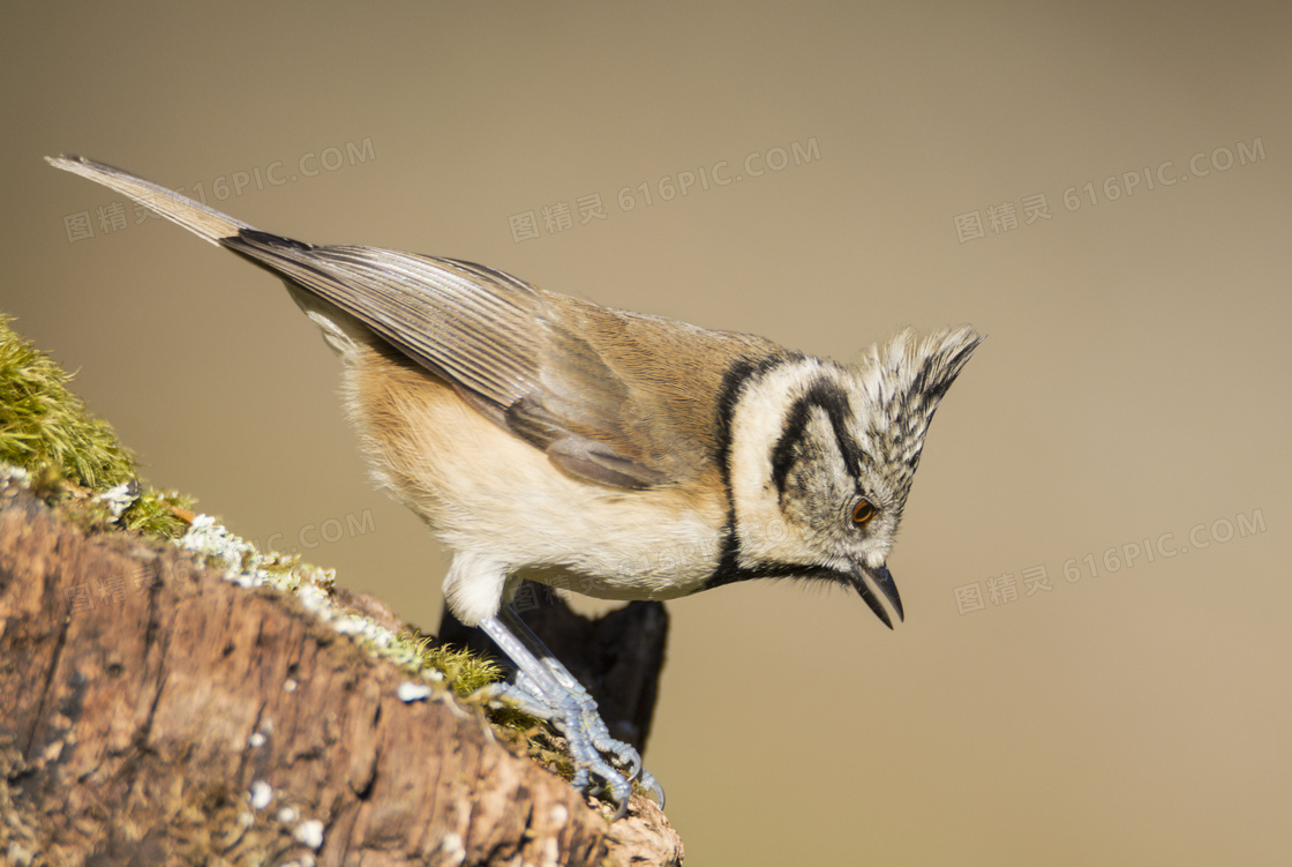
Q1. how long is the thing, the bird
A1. 110 mm

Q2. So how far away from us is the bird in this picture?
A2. 132 mm

